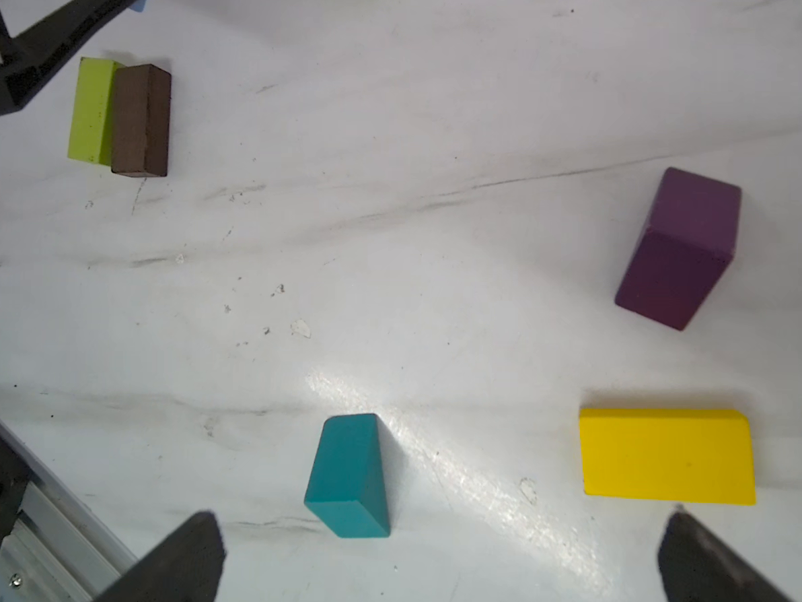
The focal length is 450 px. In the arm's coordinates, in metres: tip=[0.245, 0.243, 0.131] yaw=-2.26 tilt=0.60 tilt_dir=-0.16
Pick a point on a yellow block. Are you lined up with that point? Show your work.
Yellow block: at (667, 456)
Where the gripper would land if lowered straight down: (520, 409)
Error right in the picture ≈ 0.059 m
Error up in the picture ≈ -0.009 m
Picture right, in the arm's axes = (cos(yaw), sin(yaw)) = (cos(-2.26), sin(-2.26)) = (-0.636, -0.772)
Picture up, in the arm's axes = (-sin(yaw), cos(yaw)) = (0.772, -0.636)
Move = error right · picture right + error up · picture up = 0.059 · (-0.636, -0.772) + (-0.009) · (0.772, -0.636) = (-0.044, -0.040) m
Goal = tip + move = (0.245, 0.243) + (-0.044, -0.040) = (0.201, 0.203) m
Distance to move = √((-0.044)² + (-0.040)²) = 0.059 m
Lined up (within 0.02 m)? 0.059 ≥ 0.02, so no
